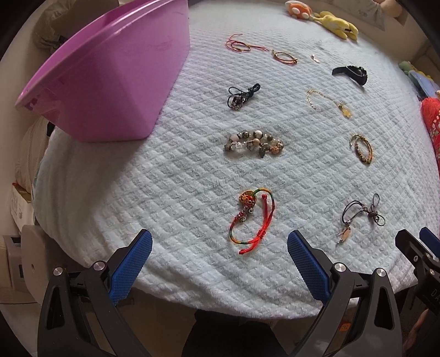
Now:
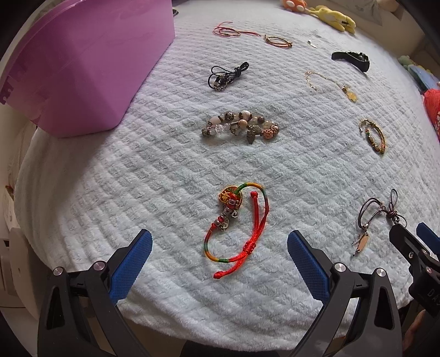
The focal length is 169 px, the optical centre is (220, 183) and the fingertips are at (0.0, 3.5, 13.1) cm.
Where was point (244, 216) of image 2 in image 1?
[257, 212]
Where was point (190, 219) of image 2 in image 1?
[219, 214]
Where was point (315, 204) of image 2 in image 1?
[308, 204]
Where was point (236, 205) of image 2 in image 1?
[252, 204]
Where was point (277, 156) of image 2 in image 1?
[281, 168]
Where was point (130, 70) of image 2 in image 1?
[159, 87]
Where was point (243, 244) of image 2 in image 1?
[257, 231]
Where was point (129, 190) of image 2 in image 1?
[168, 192]
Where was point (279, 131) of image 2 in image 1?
[283, 147]
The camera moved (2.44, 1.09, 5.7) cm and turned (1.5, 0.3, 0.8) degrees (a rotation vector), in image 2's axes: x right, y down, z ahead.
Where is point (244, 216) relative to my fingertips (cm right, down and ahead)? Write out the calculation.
In image 1: (257, 212)
Lens distortion: small
Corrected for the turn = (257, 212) rotated by (-1.5, -0.3, -0.8) degrees = (257, 216)
Parallax in x = 257 - 244 = 13 px
Pixels from centre = 257 - 220 = 37 px
Depth = (focal length · move right - pixels from centre · move ahead) / parallax = (169 · 2.44 - 37 · 5.7) / 13 = (412.36 - 210.9) / 13 = 201.46 / 13 = 15.5 cm
Right of the camera = (x - centre x) · depth / focal length = (244 - 220) · 15.5 / 169 = 2.2 cm
Down from the camera = (y - centre y) · depth / focal length = (216 - 183) · 15.5 / 169 = 3.0 cm
Offset = (right, down, depth) - fingertips = (2.2, 3.0, 15.5) - (0.0, 3.5, 13.1) = (2.2, -0.5, 2.4) cm
Between the fingers? no
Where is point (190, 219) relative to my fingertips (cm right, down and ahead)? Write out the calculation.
In image 1: (219, 214)
Lens distortion: small
Corrected for the turn = (219, 214) rotated by (-1.5, -0.3, -0.8) degrees = (219, 219)
Parallax in x = 219 - 190 = 29 px
Pixels from centre = 219 - 220 = -1 px
Depth = (focal length · move right - pixels from centre · move ahead) / parallax = (169 · 2.44 - (-1) · 5.7) / 29 = (412.36 - (-5.7)) / 29 = 418.06 / 29 = 14.4 cm
Right of the camera = (x - centre x) · depth / focal length = (190 - 220) · 14.4 / 169 = -2.6 cm
Down from the camera = (y - centre y) · depth / focal length = (219 - 183) · 14.4 / 169 = 3.1 cm
Offset = (right, down, depth) - fingertips = (-2.6, 3.1, 14.4) - (0.0, 3.5, 13.1) = (-2.6, -0.4, 1.3) cm
Between the fingers? maybe
